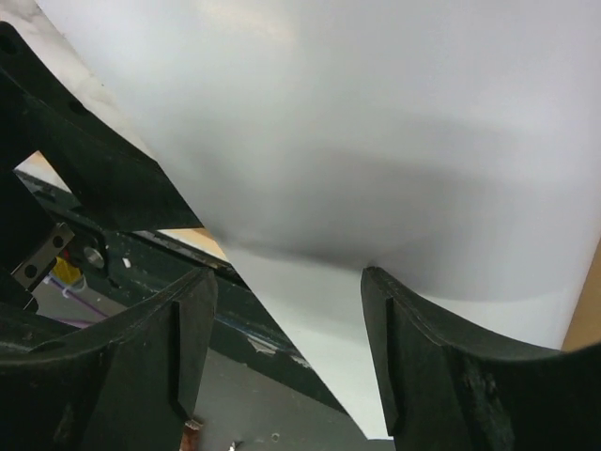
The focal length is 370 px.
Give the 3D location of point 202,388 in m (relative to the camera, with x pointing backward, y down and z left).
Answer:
(-0.513, 0.225, 0.141)

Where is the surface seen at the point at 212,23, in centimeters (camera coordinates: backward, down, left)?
(-11.4, -6.4, 2.8)

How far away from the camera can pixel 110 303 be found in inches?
19.54

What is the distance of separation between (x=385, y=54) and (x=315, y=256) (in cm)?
8.3

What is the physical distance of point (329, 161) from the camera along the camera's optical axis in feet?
0.422

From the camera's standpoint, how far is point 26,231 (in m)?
0.176

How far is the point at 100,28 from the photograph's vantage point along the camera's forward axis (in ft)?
0.405

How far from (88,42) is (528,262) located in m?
0.174

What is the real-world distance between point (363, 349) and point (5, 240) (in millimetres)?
179

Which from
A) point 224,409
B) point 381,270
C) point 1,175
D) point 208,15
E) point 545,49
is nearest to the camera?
point 545,49

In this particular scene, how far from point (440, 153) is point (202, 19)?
3.37 inches

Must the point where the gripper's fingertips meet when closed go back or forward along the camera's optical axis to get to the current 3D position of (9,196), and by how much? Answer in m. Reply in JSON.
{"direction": "forward", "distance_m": 0.020}

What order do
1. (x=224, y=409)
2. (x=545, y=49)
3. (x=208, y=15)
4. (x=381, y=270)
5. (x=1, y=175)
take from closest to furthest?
(x=545, y=49) < (x=208, y=15) < (x=381, y=270) < (x=1, y=175) < (x=224, y=409)

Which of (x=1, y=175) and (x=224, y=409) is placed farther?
(x=224, y=409)

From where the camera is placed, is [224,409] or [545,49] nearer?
[545,49]

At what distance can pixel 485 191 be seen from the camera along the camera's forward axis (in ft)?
0.385

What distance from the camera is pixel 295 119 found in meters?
0.124

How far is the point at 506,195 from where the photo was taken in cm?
11.7

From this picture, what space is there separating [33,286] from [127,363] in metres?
0.134

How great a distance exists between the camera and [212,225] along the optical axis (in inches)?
6.49

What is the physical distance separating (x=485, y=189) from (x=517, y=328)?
0.227 feet

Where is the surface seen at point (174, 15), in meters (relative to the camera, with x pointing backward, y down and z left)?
(-0.115, -0.067, 0.041)

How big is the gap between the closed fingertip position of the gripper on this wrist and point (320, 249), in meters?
0.018

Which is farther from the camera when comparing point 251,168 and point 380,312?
point 251,168

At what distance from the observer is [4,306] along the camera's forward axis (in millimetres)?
106

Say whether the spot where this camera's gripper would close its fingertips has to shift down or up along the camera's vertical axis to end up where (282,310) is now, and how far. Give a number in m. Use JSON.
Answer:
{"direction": "down", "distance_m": 0.022}

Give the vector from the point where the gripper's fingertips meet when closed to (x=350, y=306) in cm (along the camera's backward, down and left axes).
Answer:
(-2.0, 1.7, -2.8)
